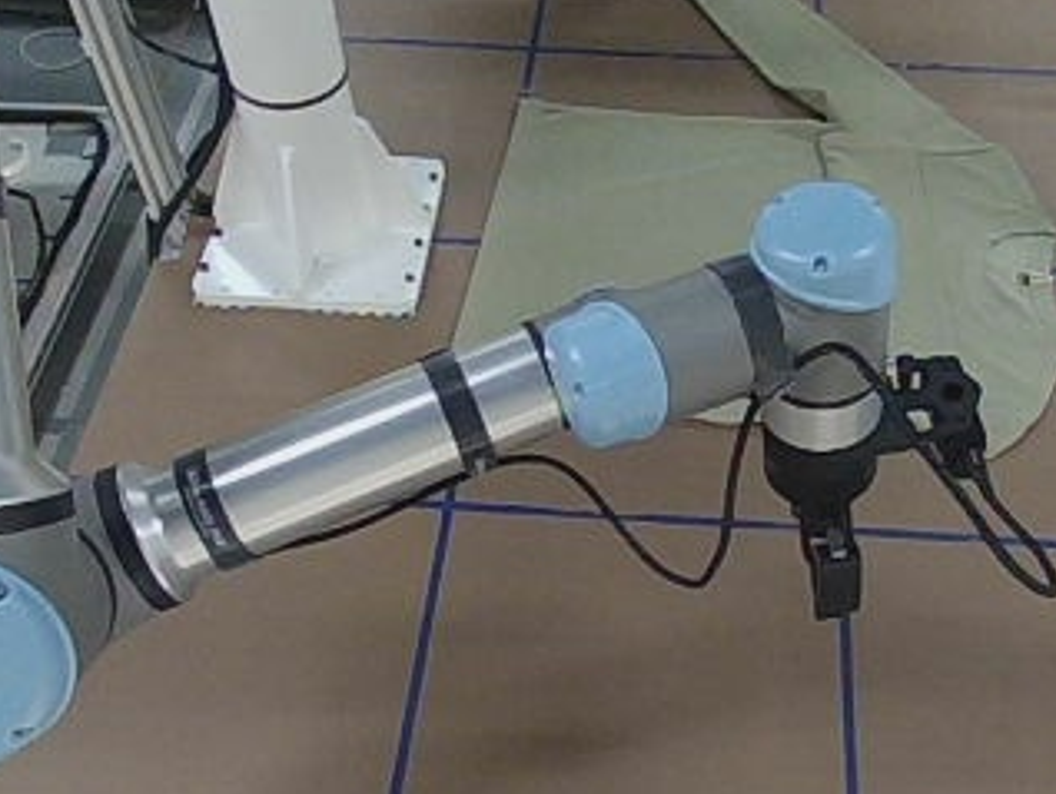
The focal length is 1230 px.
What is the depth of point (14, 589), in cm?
57.5
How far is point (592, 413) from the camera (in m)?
0.642
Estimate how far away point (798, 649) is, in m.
1.156
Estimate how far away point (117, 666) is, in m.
1.148
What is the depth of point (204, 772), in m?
1.086
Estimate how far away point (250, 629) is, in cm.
116.9
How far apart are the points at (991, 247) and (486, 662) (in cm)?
80.7
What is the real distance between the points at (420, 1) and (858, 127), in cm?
67.3
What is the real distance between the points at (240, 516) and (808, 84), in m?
1.216
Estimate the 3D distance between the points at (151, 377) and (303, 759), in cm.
51.4
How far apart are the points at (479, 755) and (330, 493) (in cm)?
41.3
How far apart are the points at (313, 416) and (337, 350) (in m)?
0.654
